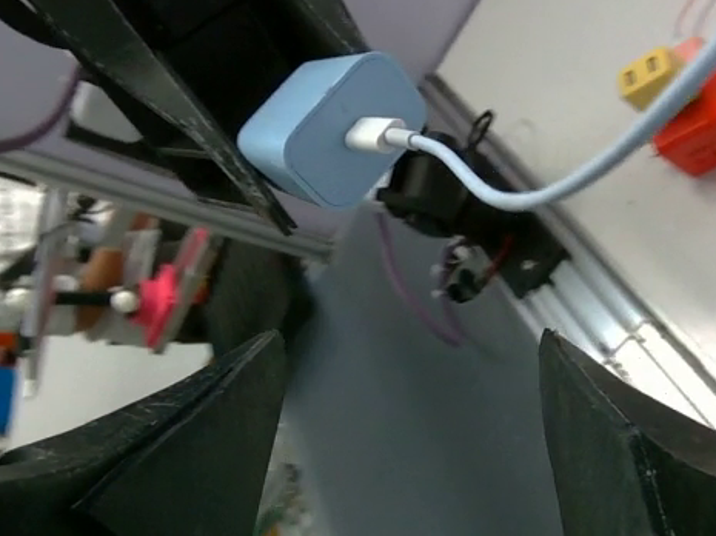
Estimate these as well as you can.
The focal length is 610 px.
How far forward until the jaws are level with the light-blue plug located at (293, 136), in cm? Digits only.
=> 3.9
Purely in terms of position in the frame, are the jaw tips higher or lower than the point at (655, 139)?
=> lower
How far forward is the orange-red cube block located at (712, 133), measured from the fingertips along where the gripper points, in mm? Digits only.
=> 269
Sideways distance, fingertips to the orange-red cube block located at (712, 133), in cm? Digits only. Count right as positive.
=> 20.3
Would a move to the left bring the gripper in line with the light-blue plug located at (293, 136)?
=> yes
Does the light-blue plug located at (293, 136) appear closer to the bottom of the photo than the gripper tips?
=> no
